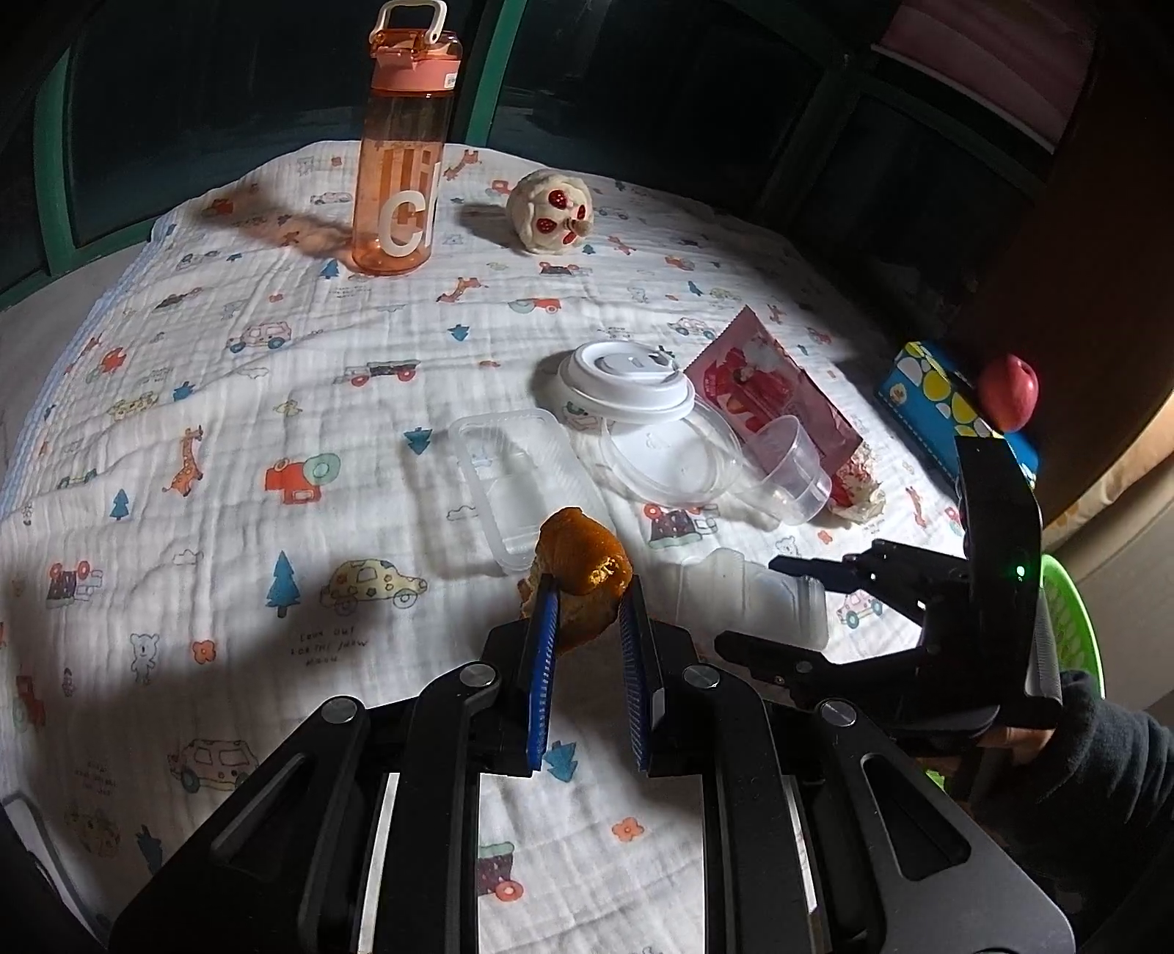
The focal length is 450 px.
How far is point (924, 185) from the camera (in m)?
0.501
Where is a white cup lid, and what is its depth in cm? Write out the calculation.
Location: (629, 382)
Endpoints: (561, 381), (690, 381)
Span in pixels = 690 - 561 = 129 px
Actual span ≈ 8.3 cm
Depth = focal length * actual span / span in pixels = 450 * 8.3 / 129 = 29.0 cm
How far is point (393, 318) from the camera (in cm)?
29.7
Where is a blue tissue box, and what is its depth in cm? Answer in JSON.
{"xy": [923, 389], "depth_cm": 39.7}
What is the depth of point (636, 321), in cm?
38.4
